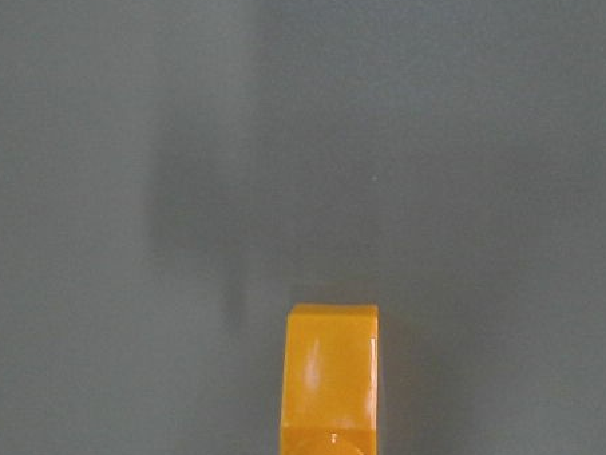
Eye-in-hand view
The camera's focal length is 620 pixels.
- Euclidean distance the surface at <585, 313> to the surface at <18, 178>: 219 mm.
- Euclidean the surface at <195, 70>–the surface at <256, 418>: 133 mm.
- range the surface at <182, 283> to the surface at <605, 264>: 156 mm.
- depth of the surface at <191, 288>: 238 mm.
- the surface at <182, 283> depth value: 238 mm.
